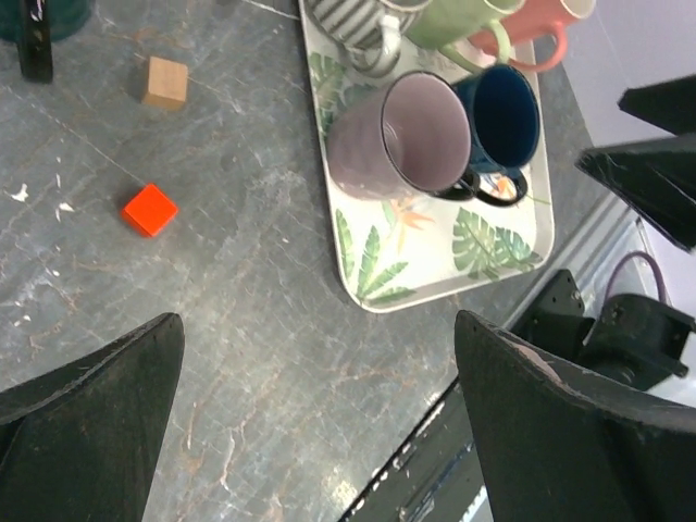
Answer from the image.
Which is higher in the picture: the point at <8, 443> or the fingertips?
In the picture, the fingertips appear higher than the point at <8, 443>.
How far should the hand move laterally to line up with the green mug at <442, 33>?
About 11.1 cm to the right.
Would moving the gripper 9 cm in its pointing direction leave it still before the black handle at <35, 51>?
yes
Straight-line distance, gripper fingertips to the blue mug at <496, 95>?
The fingertips are 34.4 cm from the blue mug at <496, 95>.
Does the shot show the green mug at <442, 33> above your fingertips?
Yes.
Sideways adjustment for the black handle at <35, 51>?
Close to 15.2 cm to the left.
